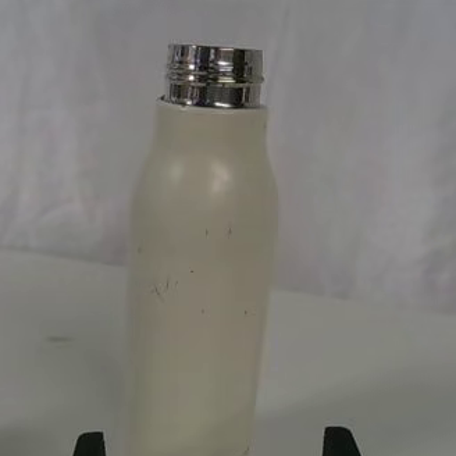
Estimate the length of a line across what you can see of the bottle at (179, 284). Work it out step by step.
Real span ≈ 5.9 cm
Edges: (130, 283), (269, 288)
Span in the image = √((269 - 130)² + (288 - 283)²) = 139 px
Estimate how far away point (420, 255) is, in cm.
57.8
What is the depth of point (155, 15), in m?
0.550
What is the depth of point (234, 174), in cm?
20.7
